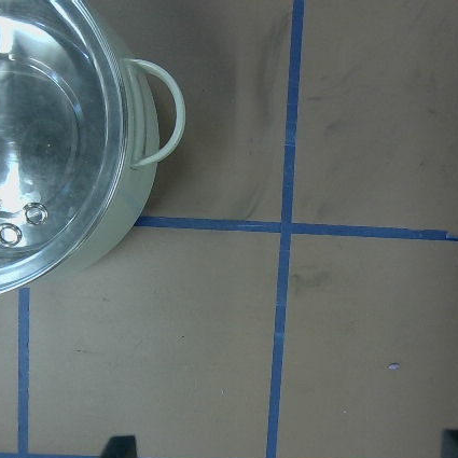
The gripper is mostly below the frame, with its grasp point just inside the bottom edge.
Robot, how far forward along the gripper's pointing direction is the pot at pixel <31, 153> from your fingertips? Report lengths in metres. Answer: Around 0.204 metres forward.
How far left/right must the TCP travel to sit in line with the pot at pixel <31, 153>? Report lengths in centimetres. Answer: It comes to 16.6 centimetres left.
